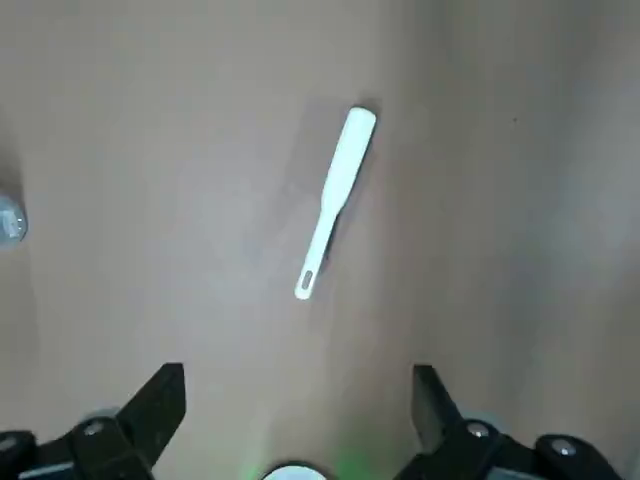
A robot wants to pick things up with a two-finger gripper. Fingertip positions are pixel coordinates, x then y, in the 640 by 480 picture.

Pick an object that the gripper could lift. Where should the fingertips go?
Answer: [[314, 195], [349, 207]]

